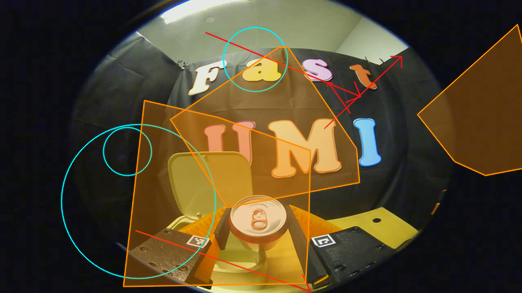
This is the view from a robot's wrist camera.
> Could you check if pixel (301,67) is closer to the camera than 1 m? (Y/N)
Y
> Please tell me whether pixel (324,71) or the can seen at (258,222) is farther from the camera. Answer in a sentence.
Pixel (324,71) is farther.
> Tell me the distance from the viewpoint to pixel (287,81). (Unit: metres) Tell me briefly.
About 0.617 m from the camera.
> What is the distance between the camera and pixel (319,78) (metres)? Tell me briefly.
Somewhere near 0.585 m.
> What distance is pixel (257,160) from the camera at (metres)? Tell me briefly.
0.610 m from the camera.
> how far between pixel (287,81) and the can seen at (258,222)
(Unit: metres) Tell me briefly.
Looks like 0.730 m.
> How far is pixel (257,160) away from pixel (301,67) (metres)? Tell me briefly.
~0.653 m
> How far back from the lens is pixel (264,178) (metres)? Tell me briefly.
0.602 m from the camera.
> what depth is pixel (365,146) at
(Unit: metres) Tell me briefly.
0.519 m or so.
